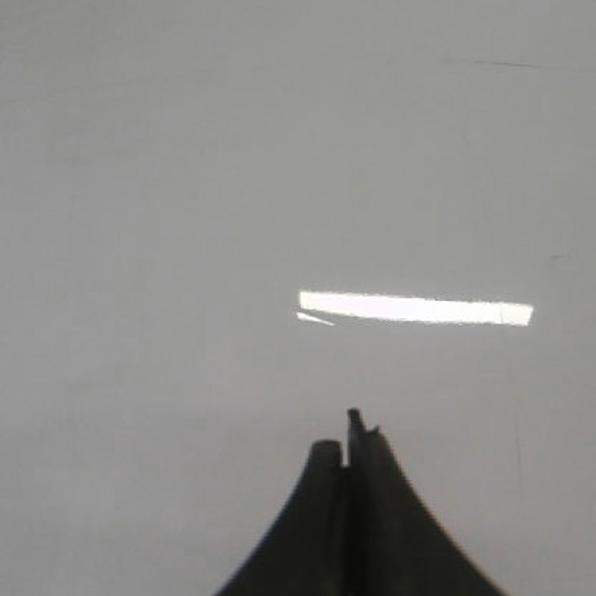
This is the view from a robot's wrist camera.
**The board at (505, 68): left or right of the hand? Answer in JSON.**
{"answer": "right"}

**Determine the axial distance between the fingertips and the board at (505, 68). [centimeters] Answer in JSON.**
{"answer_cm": 27.0}

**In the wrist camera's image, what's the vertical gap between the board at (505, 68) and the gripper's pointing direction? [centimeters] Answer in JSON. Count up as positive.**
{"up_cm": 5.6}

